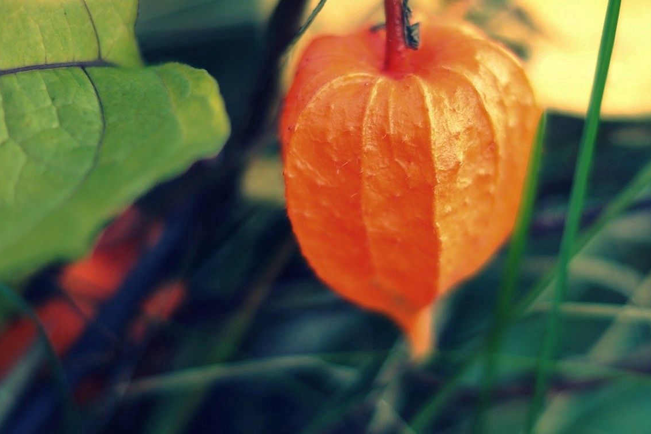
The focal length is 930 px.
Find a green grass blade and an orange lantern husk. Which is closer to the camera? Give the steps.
Green grass blade: pixel (577, 197), depth ≈ 17.3 cm
Orange lantern husk: pixel (405, 165), depth ≈ 13.3 cm
Depths: 13.3 < 17.3
Answer: orange lantern husk
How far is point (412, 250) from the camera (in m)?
0.14
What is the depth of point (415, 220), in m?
0.14
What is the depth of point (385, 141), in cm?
13.3
